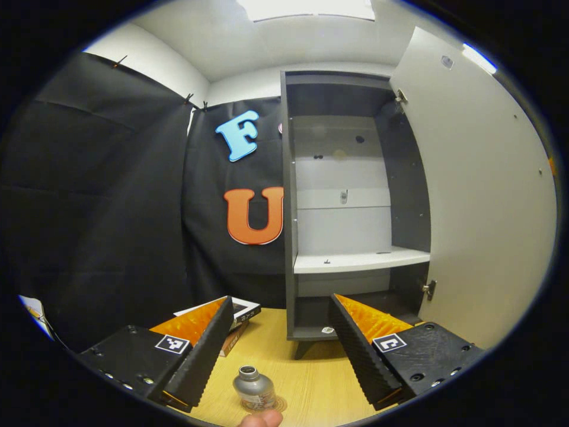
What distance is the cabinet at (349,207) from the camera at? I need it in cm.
Maybe 61.0 cm.

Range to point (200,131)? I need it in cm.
Roughly 97.0 cm from the viewpoint.

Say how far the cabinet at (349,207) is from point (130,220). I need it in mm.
Looks like 891 mm.

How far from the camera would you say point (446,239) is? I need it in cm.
About 28.4 cm.

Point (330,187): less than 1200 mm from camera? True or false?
True

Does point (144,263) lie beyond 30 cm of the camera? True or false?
True

